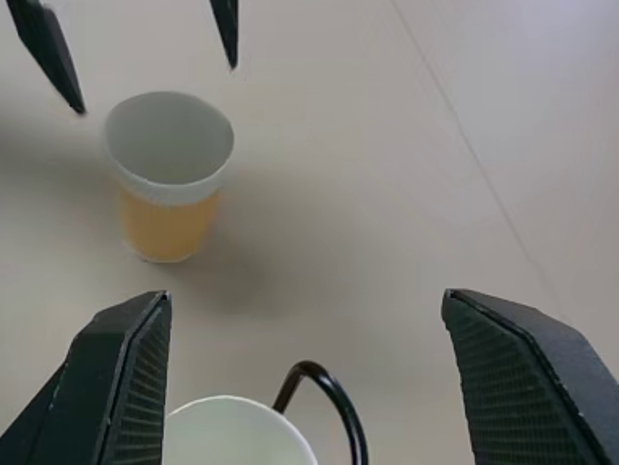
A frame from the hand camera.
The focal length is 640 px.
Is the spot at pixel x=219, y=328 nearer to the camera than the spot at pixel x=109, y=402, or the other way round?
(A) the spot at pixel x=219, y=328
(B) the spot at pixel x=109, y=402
(B) the spot at pixel x=109, y=402
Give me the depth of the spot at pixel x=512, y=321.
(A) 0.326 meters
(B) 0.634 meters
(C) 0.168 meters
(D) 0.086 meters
(D) 0.086 meters
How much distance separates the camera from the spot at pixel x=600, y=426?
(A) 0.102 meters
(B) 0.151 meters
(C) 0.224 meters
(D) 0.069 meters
(D) 0.069 meters
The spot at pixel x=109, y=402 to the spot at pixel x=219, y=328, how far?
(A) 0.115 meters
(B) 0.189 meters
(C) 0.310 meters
(C) 0.310 meters
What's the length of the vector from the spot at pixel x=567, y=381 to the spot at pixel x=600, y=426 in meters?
0.007 meters
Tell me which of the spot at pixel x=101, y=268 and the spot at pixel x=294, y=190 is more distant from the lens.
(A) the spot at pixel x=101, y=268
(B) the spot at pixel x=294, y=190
(B) the spot at pixel x=294, y=190
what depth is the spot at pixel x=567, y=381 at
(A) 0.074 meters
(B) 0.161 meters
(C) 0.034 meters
(A) 0.074 meters
